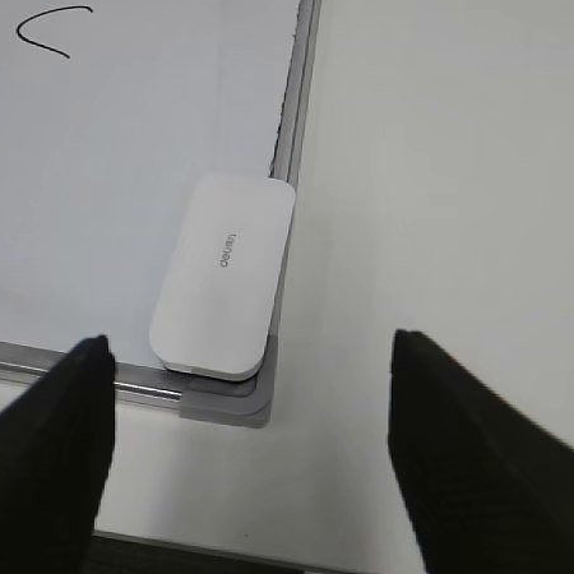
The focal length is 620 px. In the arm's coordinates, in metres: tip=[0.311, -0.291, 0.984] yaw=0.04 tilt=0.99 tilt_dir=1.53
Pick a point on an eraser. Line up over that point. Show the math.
Eraser: pixel (223, 276)
Spot straight below the gripper: (191, 534)
Gap right in the picture ≈ 0.012 m
Gap up in the picture ≈ 0.124 m
Picture right, in the arm's axes = (cos(yaw), sin(yaw)) = (cos(0.04), sin(0.04)) = (0.999, 0.040)
Picture up, in the arm's axes = (-sin(yaw), cos(yaw)) = (-0.040, 0.999)
Move = gap right × picture right + gap up × picture up = 0.012 × (0.999, 0.040) + 0.124 × (-0.040, 0.999) = (0.007, 0.124) m
Goal = tip + move = (0.311, -0.291) + (0.007, 0.124) = (0.318, -0.167) m
Length of the move = √(0.007² + 0.124²) = 0.124 m
Lined up already (within 0.02 m)? 0.124 ≥ 0.02, so no
